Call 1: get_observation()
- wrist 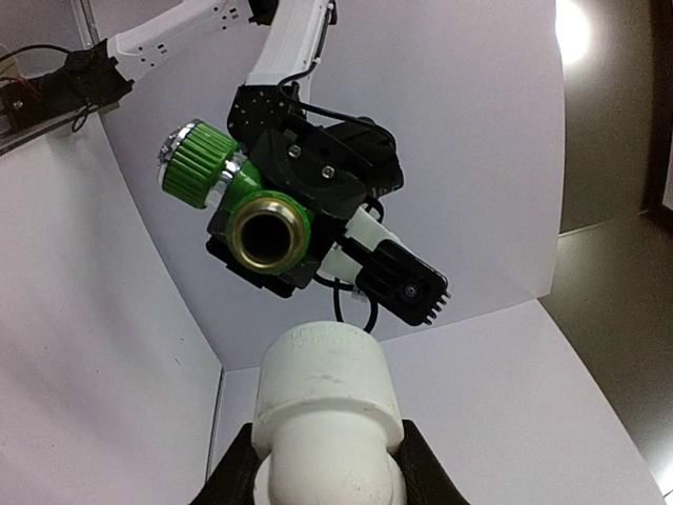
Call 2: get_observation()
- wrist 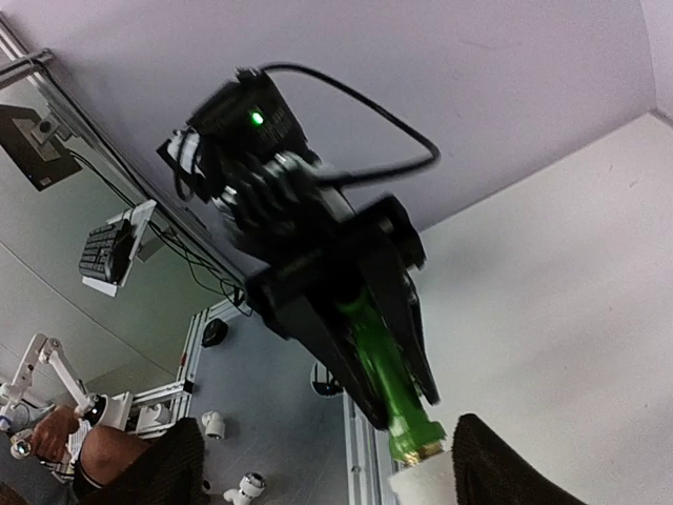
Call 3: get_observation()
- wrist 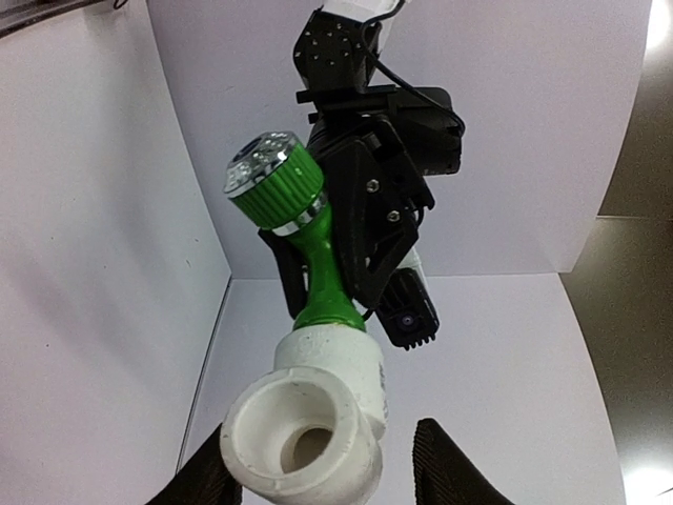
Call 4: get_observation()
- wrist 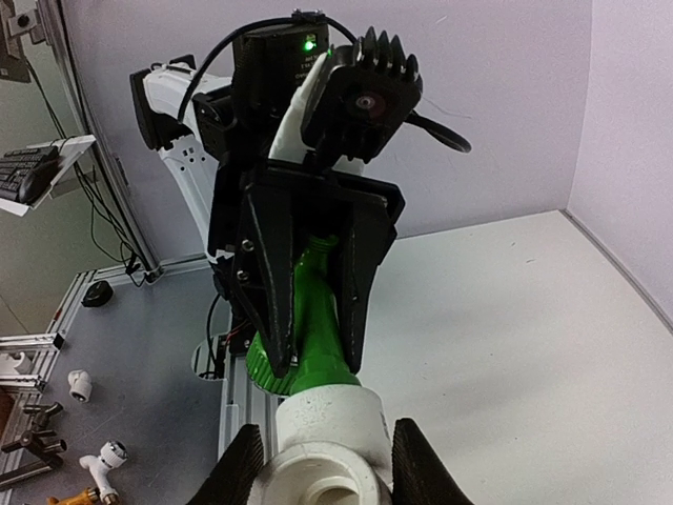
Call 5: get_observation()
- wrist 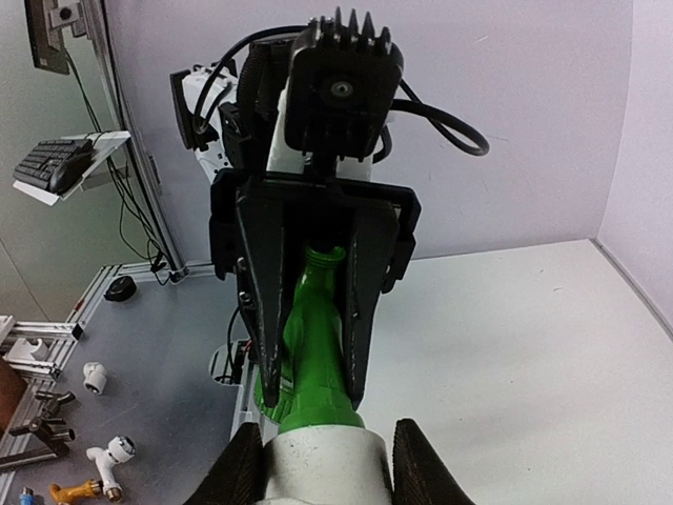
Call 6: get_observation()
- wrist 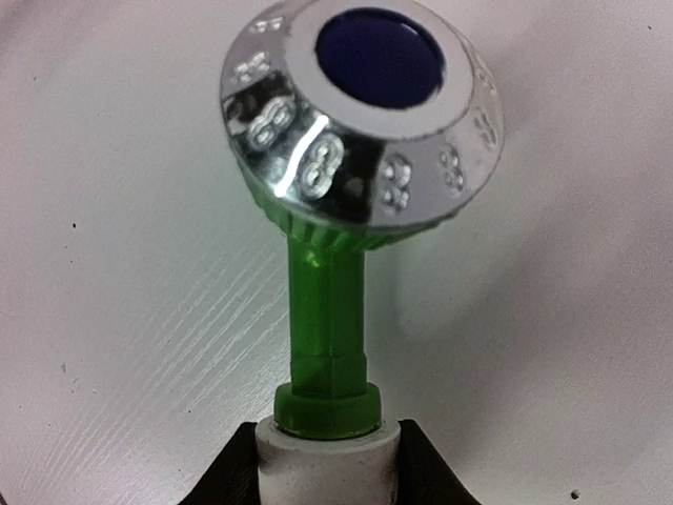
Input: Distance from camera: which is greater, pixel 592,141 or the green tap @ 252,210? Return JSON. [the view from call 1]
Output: {"estimate": "pixel 592,141"}
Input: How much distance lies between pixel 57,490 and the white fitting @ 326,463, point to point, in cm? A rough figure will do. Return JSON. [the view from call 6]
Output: {"estimate_cm": 24}
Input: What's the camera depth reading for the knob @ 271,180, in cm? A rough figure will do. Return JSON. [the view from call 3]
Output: {"estimate_cm": 13}
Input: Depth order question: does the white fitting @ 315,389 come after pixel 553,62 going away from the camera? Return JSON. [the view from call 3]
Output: {"estimate": false}
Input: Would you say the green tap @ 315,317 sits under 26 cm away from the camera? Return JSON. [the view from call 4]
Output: {"estimate": true}
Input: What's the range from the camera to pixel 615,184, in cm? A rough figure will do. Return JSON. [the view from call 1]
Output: {"estimate_cm": 116}
